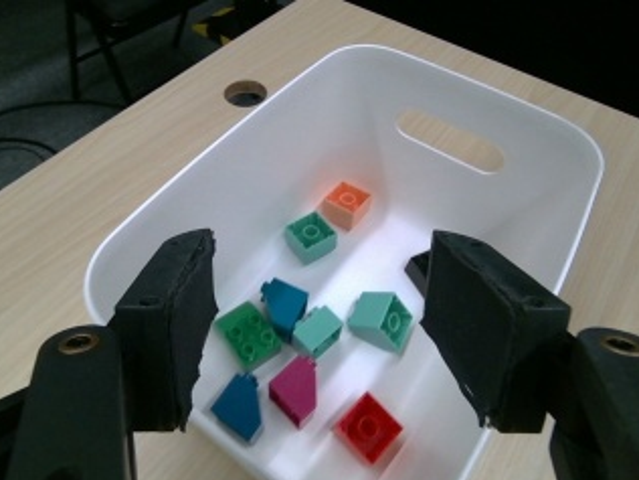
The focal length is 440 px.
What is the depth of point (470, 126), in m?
0.303
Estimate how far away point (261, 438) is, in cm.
28.6
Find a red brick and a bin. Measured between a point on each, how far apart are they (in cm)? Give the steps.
Red brick: pixel (373, 426), depth ~ 28.2 cm
Bin: pixel (567, 152), depth ~ 26.6 cm
Offset in the image plane ~ 20.8 cm
Depth offset = 28.2 - 26.6 = 1.6 cm
Straight-line distance = sqrt(offset in the image plane**2 + depth offset**2) = sqrt(20.8**2 + 1.6**2) = 20.9 cm
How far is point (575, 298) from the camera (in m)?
0.362
